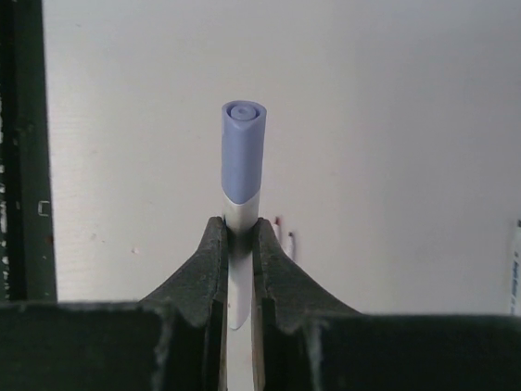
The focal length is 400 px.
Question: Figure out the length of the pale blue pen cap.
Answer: About 30 millimeters.

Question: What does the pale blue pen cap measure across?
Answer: About 12 millimeters.

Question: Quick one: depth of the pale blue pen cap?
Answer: About 110 millimeters.

